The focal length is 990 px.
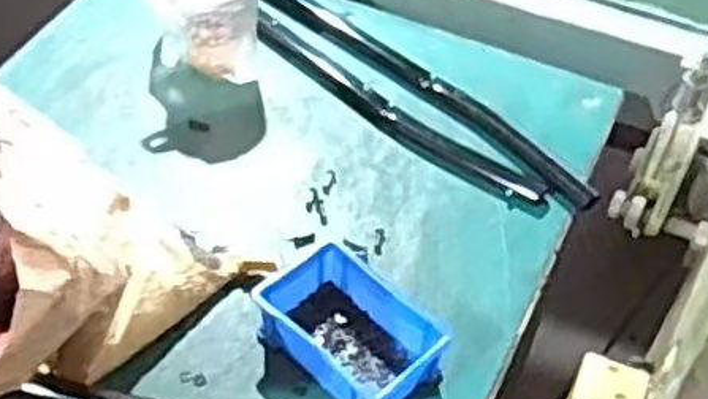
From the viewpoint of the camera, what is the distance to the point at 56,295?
55.8cm

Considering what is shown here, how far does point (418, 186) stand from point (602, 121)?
0.223m

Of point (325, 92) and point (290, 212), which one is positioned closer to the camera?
point (290, 212)

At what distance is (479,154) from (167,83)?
0.348m

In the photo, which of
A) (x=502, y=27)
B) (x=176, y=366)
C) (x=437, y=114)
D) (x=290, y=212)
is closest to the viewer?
(x=176, y=366)

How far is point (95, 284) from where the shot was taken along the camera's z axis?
2.014 ft

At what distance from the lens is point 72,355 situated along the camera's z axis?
77.1cm

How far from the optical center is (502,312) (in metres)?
0.883

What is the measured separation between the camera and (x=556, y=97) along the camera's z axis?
3.521 feet

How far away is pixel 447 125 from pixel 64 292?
1.827ft

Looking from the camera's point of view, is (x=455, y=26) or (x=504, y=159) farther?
(x=455, y=26)

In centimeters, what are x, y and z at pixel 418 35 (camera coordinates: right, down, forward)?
(7.4, -18.6, 113.3)

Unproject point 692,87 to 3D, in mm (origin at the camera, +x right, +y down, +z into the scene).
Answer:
(272, -89, 802)

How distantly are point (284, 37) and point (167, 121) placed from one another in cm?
17.7

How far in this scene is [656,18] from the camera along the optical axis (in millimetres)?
1133

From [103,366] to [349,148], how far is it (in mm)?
364

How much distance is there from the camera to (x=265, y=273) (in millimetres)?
876

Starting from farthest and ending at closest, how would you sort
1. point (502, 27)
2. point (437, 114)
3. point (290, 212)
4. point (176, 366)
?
point (502, 27) → point (437, 114) → point (290, 212) → point (176, 366)

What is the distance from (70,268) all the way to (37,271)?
0.099ft

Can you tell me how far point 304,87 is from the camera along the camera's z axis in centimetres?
107.6

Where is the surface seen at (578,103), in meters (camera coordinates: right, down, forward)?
(0.241, -0.102, 1.068)

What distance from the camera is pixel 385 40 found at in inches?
44.29

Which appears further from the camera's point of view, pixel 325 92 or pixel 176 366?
pixel 325 92
